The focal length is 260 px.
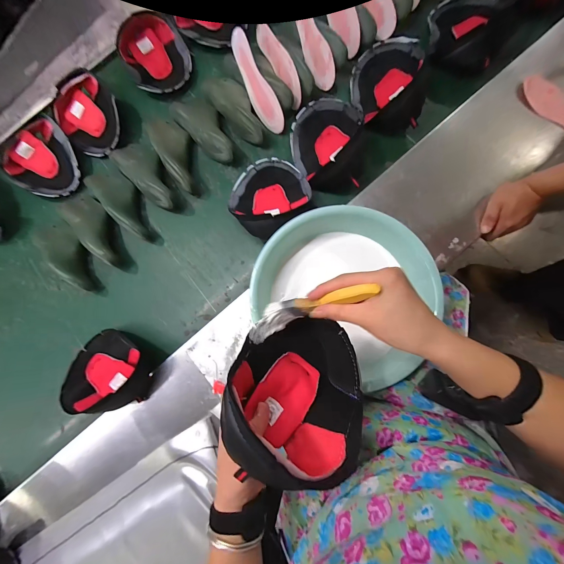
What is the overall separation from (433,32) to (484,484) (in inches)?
33.79

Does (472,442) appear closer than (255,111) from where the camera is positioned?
Yes

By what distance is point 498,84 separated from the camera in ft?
1.850

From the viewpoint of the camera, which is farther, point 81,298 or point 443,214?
point 81,298

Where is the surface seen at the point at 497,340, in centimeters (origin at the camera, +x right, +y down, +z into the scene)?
(96.6, 26.2, 115.0)

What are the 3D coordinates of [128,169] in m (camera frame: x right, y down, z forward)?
(-0.359, -0.264, 0.601)

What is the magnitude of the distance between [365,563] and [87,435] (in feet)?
1.997

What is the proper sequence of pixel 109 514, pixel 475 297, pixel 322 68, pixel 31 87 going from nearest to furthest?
1. pixel 109 514
2. pixel 322 68
3. pixel 31 87
4. pixel 475 297

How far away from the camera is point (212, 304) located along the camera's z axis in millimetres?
593

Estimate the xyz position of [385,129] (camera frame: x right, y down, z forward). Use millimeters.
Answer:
(236, -349, 589)

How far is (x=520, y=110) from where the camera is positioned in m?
0.566

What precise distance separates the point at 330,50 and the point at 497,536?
81.5 cm

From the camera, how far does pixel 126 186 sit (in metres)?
0.616

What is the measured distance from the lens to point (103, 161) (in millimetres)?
698

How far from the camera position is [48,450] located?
0.608 m

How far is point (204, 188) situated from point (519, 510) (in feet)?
2.325

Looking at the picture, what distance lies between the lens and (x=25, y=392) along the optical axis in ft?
2.060

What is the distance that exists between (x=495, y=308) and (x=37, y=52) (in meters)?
1.830

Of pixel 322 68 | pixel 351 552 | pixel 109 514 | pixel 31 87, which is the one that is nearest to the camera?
pixel 351 552

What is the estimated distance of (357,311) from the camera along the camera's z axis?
0.870 feet

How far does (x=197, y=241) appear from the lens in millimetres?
627

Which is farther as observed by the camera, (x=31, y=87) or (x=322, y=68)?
(x=31, y=87)

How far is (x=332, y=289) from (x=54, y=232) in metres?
0.716
